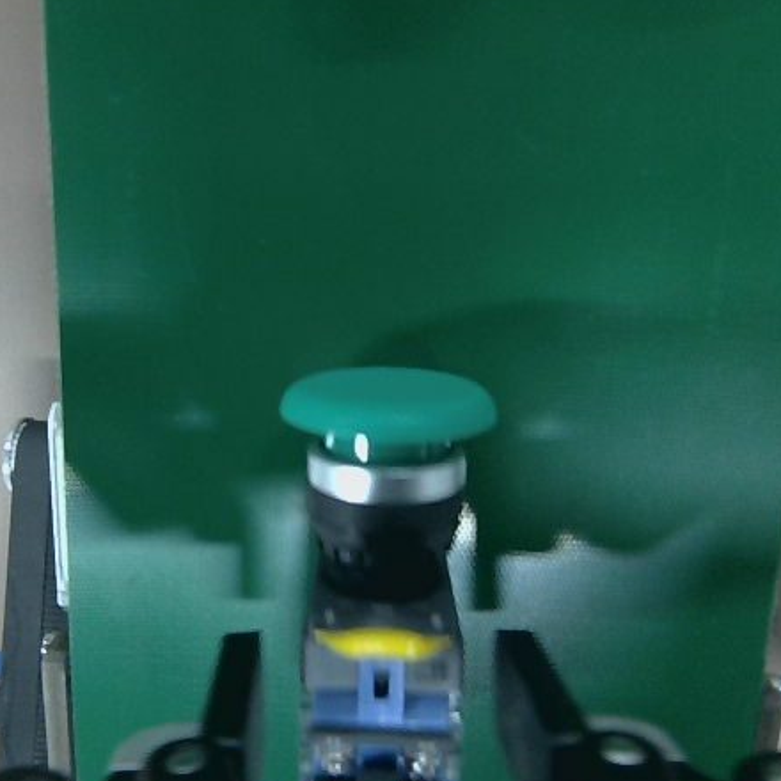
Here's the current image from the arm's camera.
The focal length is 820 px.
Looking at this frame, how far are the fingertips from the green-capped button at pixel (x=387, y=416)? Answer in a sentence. Measured from the fingertips, the green-capped button at pixel (x=387, y=416) is 5.2 centimetres away.
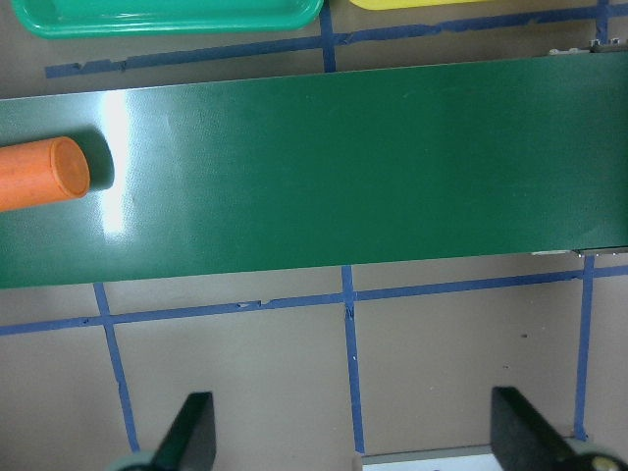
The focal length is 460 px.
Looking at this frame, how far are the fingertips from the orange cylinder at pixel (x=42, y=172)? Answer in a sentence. Measured from the fingertips, the orange cylinder at pixel (x=42, y=172) is 28.2 centimetres away.
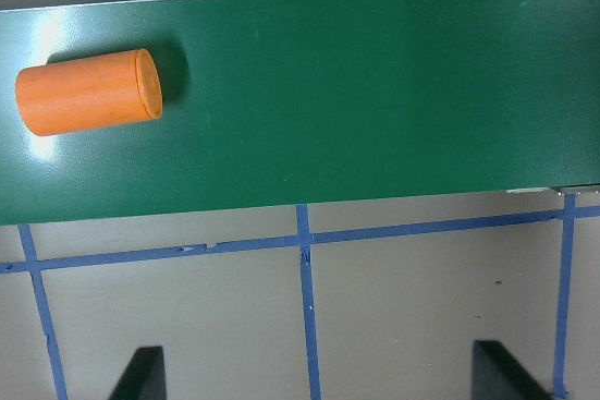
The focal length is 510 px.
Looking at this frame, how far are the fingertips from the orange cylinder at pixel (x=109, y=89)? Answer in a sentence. Measured from the fingertips, the orange cylinder at pixel (x=109, y=89) is 22.6 centimetres away.
